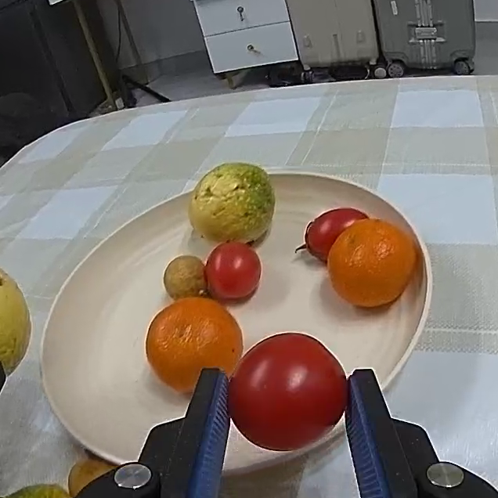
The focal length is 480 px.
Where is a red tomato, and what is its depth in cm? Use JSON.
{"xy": [288, 389], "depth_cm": 11.1}
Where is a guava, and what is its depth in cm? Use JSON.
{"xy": [231, 200], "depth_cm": 25.7}
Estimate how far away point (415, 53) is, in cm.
152.4
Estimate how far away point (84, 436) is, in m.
0.176
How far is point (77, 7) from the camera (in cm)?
177.1
